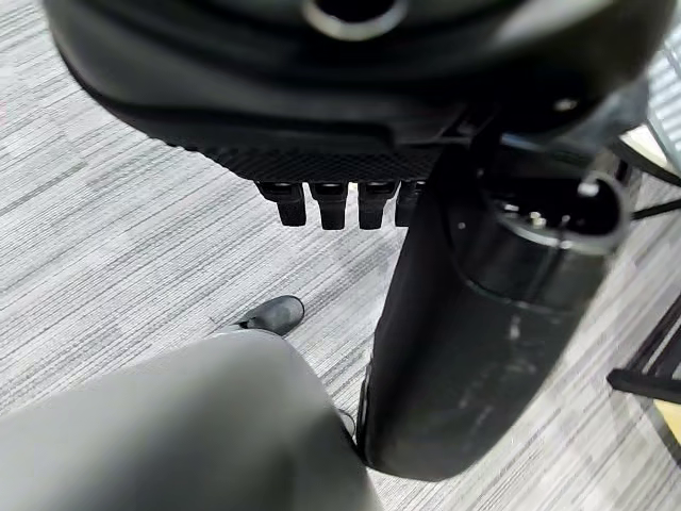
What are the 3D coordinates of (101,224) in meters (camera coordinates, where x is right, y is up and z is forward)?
(-0.438, 0.073, 0.554)

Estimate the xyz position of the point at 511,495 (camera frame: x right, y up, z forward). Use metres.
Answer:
(0.321, -0.478, 0.677)

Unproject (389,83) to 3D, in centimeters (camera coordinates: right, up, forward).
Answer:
(0.5, 2.8, 4.9)

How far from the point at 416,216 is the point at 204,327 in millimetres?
598

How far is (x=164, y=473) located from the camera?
79mm

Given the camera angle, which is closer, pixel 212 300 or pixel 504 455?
pixel 212 300

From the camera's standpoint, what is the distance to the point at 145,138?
1.916ft

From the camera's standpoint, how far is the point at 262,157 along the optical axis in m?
0.077

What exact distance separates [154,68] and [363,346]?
61.7 centimetres

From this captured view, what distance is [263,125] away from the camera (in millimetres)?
59

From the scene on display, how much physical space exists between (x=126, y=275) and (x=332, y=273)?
0.358m

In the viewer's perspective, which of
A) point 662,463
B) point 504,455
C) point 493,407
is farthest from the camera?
point 662,463

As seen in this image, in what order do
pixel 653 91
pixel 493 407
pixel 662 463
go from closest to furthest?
pixel 493 407 < pixel 653 91 < pixel 662 463

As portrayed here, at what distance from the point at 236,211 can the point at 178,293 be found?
0.588 feet

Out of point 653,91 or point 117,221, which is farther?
point 117,221

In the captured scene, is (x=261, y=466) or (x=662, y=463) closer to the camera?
(x=261, y=466)

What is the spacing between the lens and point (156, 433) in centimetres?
8.6

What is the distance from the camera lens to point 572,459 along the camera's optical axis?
0.726 m

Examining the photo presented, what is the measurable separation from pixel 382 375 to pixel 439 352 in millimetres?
19

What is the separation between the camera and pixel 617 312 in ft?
2.667

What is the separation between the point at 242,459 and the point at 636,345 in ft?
3.416

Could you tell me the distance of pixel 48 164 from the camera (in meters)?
0.544

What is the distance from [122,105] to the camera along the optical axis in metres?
0.056
